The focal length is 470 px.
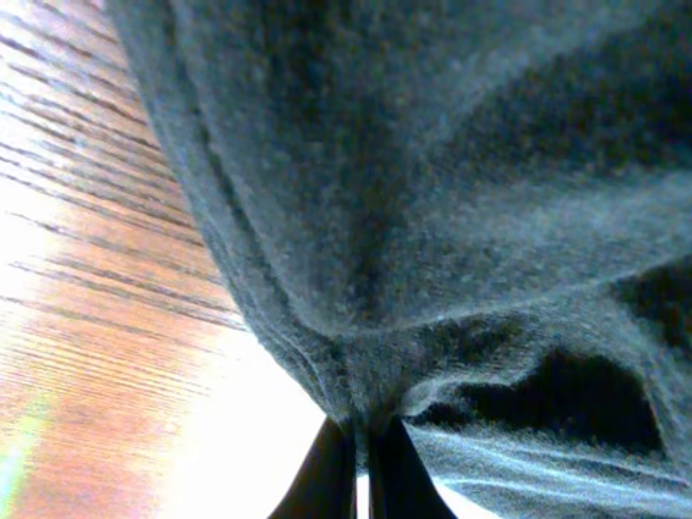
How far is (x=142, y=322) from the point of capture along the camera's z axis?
78 millimetres

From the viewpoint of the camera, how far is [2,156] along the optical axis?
54 millimetres

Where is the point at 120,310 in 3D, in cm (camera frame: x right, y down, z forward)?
(-3.6, 0.8, 7.6)

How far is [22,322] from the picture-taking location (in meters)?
0.08

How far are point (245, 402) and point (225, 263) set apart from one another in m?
0.05

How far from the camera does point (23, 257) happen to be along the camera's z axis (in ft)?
0.22

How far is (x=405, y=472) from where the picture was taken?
0.212 feet

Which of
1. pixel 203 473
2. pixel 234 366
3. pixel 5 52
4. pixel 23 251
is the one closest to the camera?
pixel 5 52

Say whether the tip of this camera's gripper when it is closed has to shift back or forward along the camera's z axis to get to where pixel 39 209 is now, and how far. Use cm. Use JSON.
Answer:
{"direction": "back", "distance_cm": 3.5}

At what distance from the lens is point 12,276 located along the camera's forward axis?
71 mm

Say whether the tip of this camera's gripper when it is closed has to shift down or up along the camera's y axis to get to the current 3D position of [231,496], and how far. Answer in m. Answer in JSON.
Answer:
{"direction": "down", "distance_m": 0.044}

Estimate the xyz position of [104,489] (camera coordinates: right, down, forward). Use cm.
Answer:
(-7.9, 7.5, 15.5)

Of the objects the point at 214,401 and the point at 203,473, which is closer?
the point at 214,401

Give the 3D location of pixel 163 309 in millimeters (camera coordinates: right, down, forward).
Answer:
(-29, 8, 75)

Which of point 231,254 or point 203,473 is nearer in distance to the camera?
point 231,254

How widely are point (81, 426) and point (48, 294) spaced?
55mm

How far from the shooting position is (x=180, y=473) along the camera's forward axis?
13.9cm

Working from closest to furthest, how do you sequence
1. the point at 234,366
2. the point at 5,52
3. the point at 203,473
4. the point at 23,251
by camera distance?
the point at 5,52 → the point at 23,251 → the point at 234,366 → the point at 203,473

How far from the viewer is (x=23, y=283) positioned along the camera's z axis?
7.2 centimetres

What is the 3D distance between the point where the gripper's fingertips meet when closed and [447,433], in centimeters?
1.8

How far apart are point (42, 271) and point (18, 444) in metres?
0.09

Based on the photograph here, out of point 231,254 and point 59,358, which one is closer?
point 231,254

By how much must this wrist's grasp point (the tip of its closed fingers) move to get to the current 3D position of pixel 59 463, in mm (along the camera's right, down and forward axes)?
(-85, 24, 41)

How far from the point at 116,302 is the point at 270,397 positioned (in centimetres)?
3.7

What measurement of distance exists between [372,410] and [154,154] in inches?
2.20

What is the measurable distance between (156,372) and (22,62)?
0.202 ft

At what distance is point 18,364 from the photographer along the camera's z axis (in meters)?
0.09
